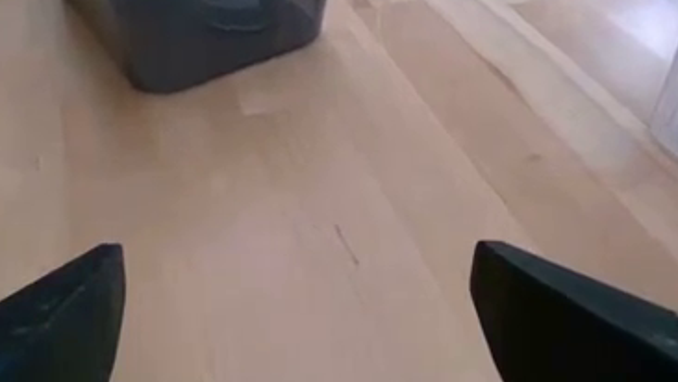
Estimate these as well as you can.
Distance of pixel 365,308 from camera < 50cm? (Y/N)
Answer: Y
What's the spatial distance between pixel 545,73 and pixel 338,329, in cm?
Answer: 20cm
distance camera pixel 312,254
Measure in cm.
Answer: 25cm
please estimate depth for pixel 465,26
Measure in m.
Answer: 0.38m
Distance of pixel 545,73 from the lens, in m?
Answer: 0.35m
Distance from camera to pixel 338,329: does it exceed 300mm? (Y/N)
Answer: N
